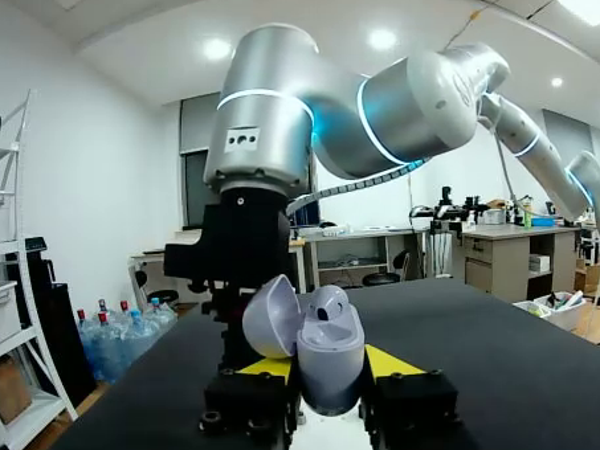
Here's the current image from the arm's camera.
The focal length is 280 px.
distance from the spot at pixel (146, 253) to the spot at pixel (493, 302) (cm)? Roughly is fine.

267 cm

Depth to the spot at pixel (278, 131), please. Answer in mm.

225 mm

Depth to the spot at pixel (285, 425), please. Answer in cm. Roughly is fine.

7 cm

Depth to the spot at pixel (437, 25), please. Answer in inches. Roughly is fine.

65 in

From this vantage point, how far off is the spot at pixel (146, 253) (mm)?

2359 mm

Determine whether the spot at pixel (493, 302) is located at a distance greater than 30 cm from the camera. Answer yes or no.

yes

